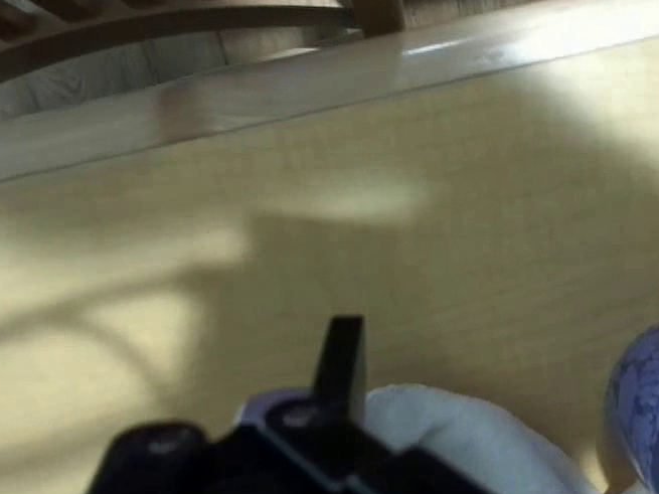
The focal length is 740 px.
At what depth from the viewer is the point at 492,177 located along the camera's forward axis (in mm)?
292

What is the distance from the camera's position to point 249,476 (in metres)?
0.113

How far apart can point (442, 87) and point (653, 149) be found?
89 millimetres

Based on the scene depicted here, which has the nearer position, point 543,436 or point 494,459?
point 494,459

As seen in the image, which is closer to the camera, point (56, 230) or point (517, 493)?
point (517, 493)

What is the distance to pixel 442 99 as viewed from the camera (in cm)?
29.1

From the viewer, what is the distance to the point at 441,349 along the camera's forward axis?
30.4cm

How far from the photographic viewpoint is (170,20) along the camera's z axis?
521mm

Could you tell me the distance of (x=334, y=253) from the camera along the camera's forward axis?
30.3 centimetres

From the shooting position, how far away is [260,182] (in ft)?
0.994

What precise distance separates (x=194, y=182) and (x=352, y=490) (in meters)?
0.228

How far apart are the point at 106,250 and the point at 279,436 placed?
22.0 centimetres

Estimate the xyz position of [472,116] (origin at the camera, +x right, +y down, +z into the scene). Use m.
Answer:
(0.057, -0.052, 0.290)

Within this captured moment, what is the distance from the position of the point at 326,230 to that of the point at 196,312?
2.51 inches

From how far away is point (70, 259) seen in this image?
31.6 centimetres

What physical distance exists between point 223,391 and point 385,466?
9.06 inches

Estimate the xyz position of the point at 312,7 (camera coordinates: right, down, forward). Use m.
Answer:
(-0.010, -0.162, 0.507)

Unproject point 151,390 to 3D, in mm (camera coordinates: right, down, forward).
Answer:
(-73, 60, 321)

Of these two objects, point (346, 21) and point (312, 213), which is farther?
point (346, 21)

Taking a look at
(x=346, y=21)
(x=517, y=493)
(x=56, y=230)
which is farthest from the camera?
(x=346, y=21)

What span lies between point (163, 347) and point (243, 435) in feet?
0.671

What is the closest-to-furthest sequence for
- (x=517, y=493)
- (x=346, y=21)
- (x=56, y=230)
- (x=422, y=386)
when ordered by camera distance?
(x=517, y=493) → (x=422, y=386) → (x=56, y=230) → (x=346, y=21)

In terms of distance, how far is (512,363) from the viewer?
0.988ft
